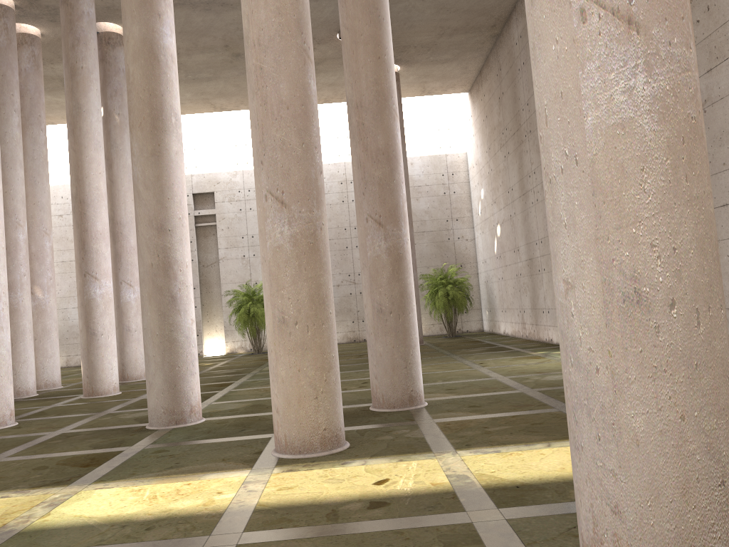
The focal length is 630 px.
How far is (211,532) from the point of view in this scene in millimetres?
4619

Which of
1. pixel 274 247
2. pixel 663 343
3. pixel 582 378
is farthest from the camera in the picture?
pixel 274 247

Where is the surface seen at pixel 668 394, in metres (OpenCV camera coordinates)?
(1.37, 0.55, 2.85)

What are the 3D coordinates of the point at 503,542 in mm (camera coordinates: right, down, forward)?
(874, 1688, 3966)

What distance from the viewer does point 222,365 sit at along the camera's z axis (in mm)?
21675

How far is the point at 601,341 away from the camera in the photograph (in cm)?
300

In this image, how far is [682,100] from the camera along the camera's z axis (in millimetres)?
2956

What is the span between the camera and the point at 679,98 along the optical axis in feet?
9.68

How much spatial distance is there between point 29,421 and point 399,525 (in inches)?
376

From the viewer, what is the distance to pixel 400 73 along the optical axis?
80.8ft

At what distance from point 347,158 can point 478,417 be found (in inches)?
866

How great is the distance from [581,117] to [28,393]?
16710 mm

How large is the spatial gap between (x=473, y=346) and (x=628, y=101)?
1787 centimetres

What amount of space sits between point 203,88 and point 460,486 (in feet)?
73.2

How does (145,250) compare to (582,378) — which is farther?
(145,250)

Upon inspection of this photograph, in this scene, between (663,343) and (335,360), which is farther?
(335,360)

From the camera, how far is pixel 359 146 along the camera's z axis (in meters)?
9.56

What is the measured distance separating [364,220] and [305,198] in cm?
261

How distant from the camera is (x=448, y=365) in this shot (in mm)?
15016

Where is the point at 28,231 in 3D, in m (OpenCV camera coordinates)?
(-9.53, -1.20, 17.93)

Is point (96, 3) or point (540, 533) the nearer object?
point (540, 533)

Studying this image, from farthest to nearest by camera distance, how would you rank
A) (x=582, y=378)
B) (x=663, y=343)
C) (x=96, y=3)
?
(x=96, y=3), (x=582, y=378), (x=663, y=343)

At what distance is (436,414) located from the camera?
340 inches
